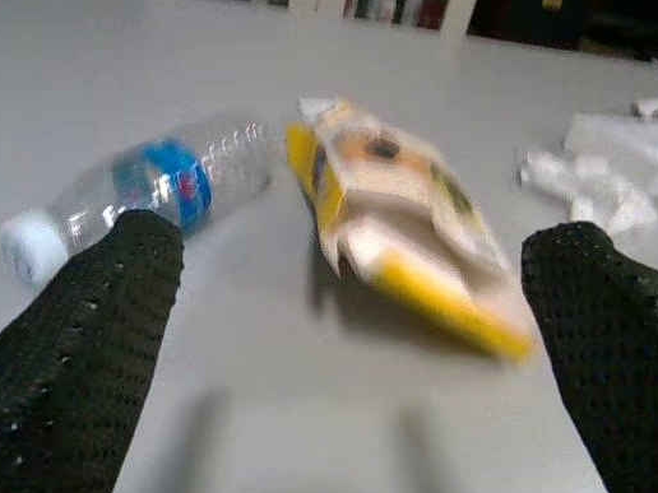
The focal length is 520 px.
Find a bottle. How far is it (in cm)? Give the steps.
Position in the image: (191, 176)
Edge pixels: (4, 257), (268, 144)
Size in the image = sqrt((268 - 4)^2 + (257 - 144)^2) = 287 px
Real size: about 15.5 cm
Depth = focal length * real size / size in the image = 520 * 15.5 / 287 = 28.1 cm
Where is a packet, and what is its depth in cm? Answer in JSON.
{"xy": [395, 214], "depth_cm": 23.8}
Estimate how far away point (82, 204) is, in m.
0.240
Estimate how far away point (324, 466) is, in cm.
18.9
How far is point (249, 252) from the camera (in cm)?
27.8
